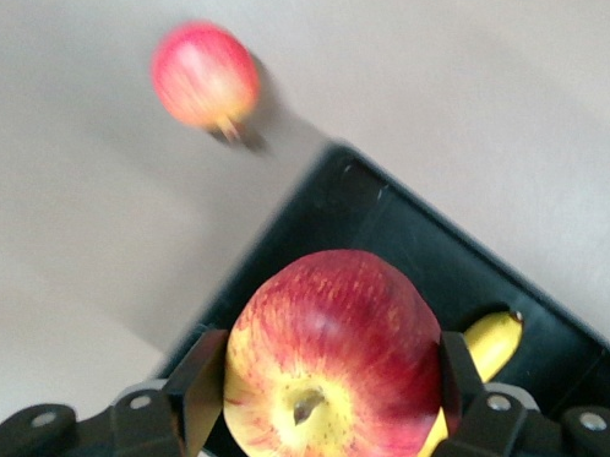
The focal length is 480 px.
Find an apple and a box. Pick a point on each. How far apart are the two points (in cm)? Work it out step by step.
Apple: pixel (333, 366), depth ≈ 13.4 cm
Box: pixel (384, 233), depth ≈ 41.8 cm
Difference in the image plane ≈ 2.9 cm
Depth difference = 41.8 - 13.4 = 28.4 cm
Straight-line distance = √(difference in the image plane² + depth difference²) = √(2.9² + 28.4²) = 28.5 cm
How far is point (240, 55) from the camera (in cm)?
35.2
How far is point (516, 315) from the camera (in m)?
0.40
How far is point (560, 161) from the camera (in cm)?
40.9
